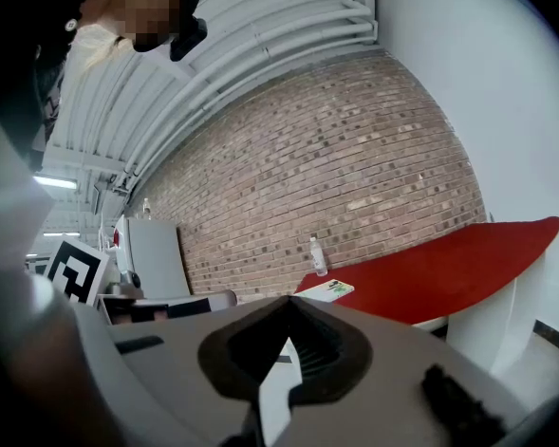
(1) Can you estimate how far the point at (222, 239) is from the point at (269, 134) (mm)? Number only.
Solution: 962
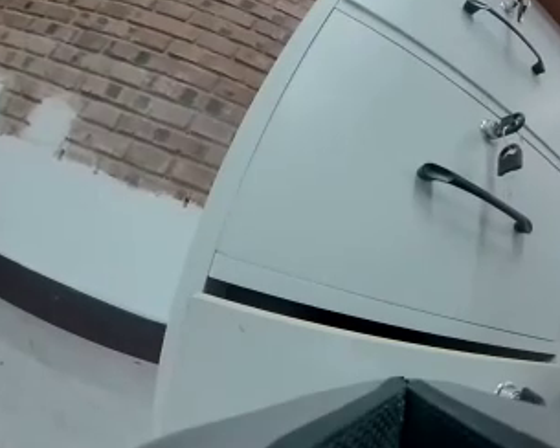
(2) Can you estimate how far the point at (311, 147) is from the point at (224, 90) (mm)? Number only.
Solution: 698
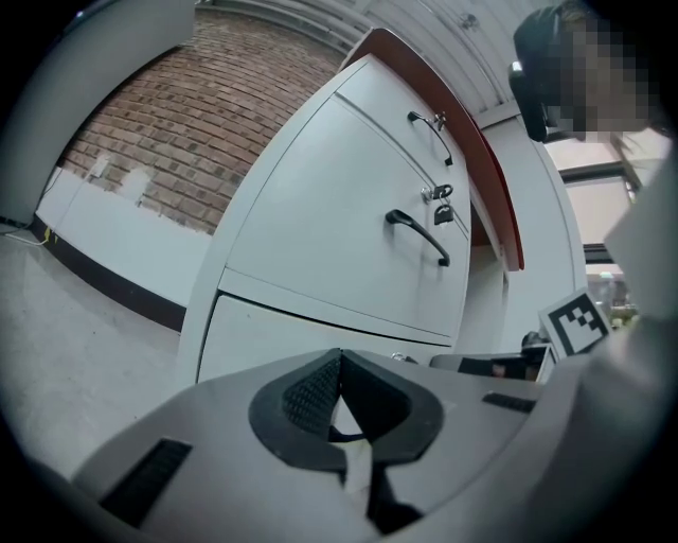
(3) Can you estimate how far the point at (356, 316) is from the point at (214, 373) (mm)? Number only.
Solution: 98
